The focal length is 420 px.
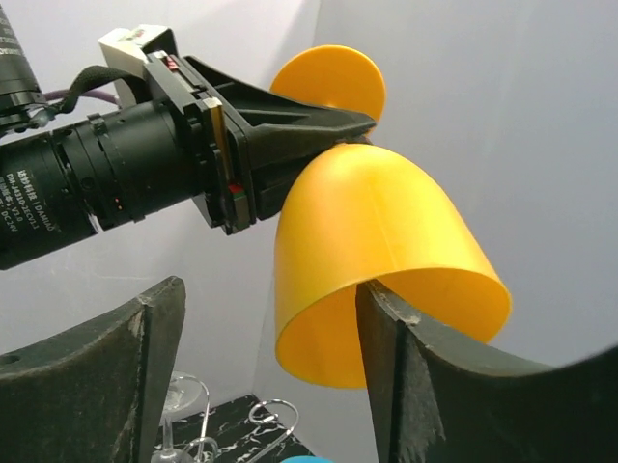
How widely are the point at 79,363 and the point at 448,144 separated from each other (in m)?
0.656

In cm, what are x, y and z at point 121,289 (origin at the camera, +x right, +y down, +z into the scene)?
(-32.2, 10.0, 70.0)

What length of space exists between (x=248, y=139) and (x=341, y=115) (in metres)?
0.065

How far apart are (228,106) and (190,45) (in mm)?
544

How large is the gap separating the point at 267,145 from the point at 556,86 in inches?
20.14

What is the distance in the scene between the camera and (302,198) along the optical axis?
16.9 centimetres

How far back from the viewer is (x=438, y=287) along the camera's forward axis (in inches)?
6.73

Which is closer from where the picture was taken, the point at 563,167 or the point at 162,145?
the point at 162,145

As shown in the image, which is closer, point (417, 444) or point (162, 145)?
point (417, 444)

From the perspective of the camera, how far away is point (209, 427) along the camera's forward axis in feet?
2.759

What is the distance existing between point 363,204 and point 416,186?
1.03 inches

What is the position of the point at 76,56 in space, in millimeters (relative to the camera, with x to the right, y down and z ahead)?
(-324, -245, 568)

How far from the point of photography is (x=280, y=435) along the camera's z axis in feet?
2.834

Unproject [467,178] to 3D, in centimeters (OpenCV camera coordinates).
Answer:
(23.7, -7.9, 63.6)

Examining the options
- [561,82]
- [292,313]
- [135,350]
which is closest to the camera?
[135,350]

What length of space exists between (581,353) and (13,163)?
0.623 metres

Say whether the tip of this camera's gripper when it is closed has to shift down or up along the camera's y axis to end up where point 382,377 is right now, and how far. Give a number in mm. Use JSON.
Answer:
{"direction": "down", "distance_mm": 19}

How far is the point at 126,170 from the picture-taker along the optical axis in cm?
19.6

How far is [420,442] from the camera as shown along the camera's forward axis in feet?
0.264

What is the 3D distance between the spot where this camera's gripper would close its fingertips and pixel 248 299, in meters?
0.774

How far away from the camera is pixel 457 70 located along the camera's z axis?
644mm

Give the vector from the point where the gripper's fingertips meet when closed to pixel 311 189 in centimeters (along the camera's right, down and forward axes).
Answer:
(1.5, -3.6, 2.1)

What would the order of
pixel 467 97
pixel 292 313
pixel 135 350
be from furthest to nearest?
pixel 467 97, pixel 292 313, pixel 135 350

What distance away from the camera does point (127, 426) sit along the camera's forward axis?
0.093m

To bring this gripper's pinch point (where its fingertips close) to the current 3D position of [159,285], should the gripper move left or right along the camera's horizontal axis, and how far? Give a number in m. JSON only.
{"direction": "left", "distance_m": 0.032}

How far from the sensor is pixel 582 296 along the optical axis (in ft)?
1.760

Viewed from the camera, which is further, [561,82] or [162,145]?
[561,82]
